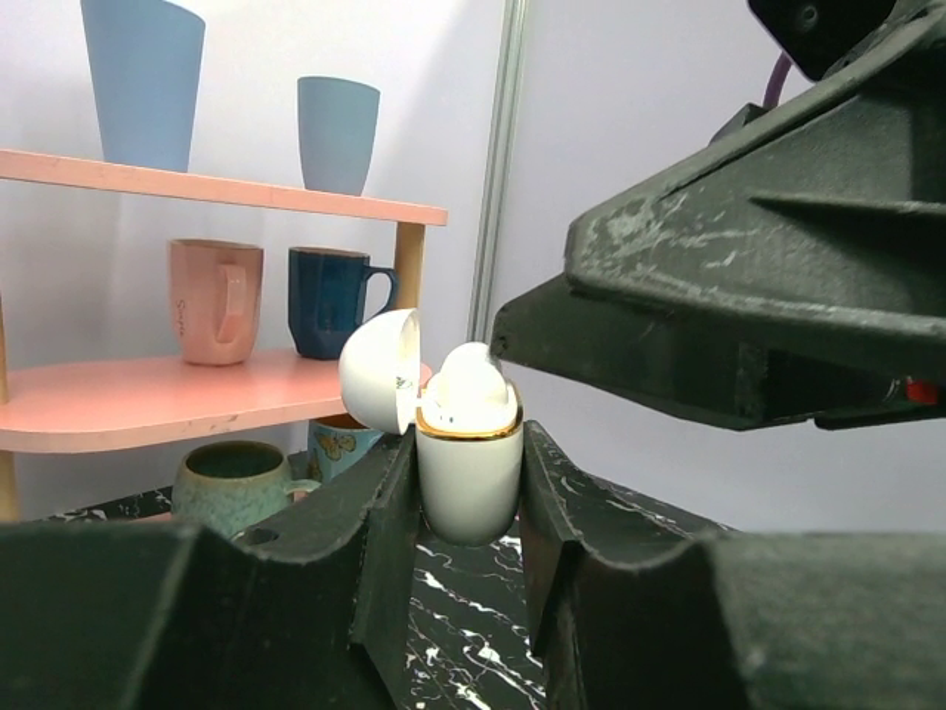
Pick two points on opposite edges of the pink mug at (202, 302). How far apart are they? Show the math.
Physical size ≈ 7.4 cm
Opposite edges: (172, 302), (259, 302)
Size in the image = 259 - 172 = 87 px
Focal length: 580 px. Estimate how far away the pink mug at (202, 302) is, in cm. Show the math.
Depth = focal length × physical size / size in the image = 580 × 7.4 / 87 = 49.3 cm
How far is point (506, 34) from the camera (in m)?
0.962
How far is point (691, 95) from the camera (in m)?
0.810
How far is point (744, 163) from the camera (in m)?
0.095
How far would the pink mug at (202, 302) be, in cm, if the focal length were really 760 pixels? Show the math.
Depth = focal length × physical size / size in the image = 760 × 7.4 / 87 = 64.6 cm
